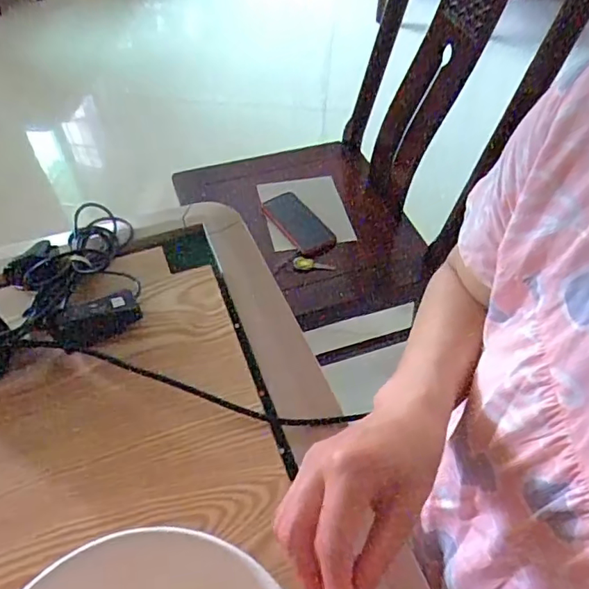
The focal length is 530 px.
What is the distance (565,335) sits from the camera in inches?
11.56

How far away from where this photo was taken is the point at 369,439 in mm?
293

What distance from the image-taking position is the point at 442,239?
38.38 inches

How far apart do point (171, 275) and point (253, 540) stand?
269mm

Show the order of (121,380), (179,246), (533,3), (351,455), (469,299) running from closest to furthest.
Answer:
1. (351,455)
2. (469,299)
3. (121,380)
4. (179,246)
5. (533,3)

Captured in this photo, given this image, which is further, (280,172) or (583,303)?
(280,172)

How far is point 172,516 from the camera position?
40.7 cm

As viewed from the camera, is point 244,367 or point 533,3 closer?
point 244,367

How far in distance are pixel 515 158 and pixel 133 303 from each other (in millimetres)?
355

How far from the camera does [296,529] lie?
0.280 meters

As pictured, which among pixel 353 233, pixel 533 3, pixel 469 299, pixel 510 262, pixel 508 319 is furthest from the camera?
pixel 353 233

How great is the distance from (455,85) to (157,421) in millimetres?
812

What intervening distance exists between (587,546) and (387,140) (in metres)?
0.900

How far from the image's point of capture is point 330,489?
276 mm

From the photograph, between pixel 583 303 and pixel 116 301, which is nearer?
pixel 583 303

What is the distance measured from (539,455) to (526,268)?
0.110 meters

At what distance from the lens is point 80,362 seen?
1.571 ft

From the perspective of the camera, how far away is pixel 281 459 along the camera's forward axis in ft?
1.426

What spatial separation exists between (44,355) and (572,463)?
16.42 inches

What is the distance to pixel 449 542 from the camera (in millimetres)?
411

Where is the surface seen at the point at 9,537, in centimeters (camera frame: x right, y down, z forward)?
(-21.2, 18.1, 39.7)

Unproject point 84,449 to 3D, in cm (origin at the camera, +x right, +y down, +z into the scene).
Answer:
(-17.2, 12.7, 43.9)

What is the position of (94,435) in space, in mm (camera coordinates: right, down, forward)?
(-167, 118, 446)
